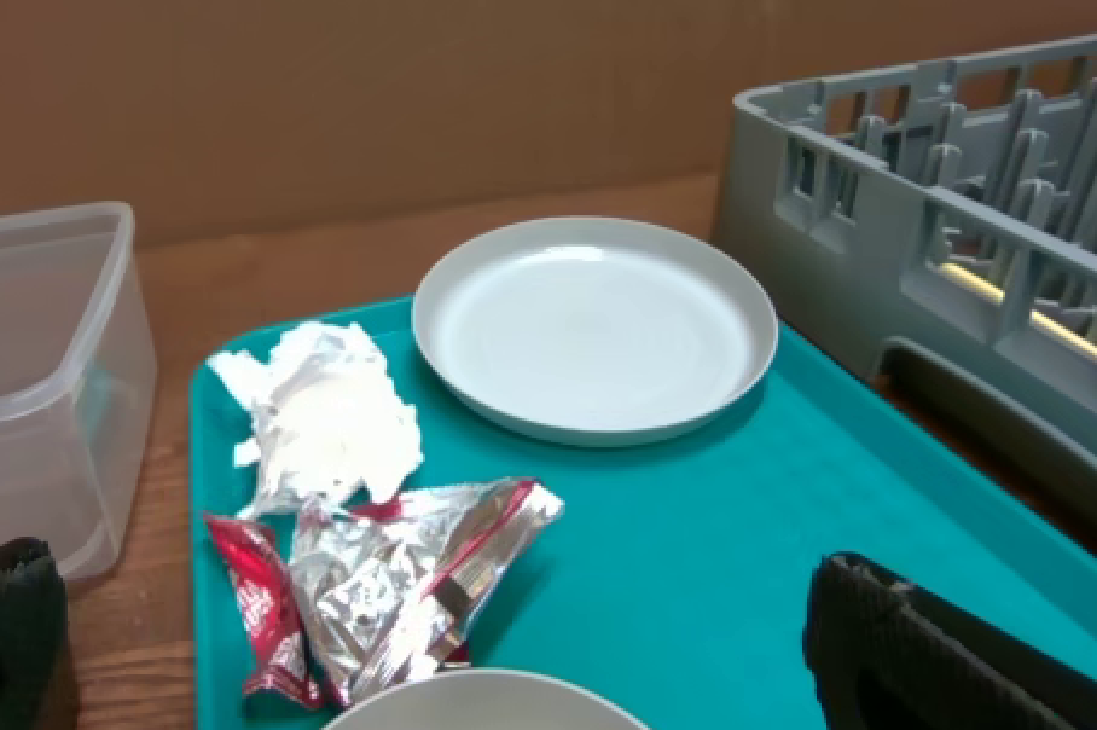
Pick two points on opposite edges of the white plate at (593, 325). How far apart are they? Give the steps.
Physical size ~ 18.7 cm
Opposite edges: (416, 332), (776, 332)
Apparent size = 776 - 416 = 360 px
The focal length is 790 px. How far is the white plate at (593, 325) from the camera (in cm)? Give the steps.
Depth = focal length * physical size / apparent size = 790 * 18.7 / 360 = 41.0 cm
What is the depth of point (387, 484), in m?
0.32
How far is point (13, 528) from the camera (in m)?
0.29
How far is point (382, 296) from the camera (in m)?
0.51
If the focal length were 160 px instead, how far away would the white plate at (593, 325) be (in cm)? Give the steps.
Depth = focal length * physical size / apparent size = 160 * 18.7 / 360 = 8.3 cm
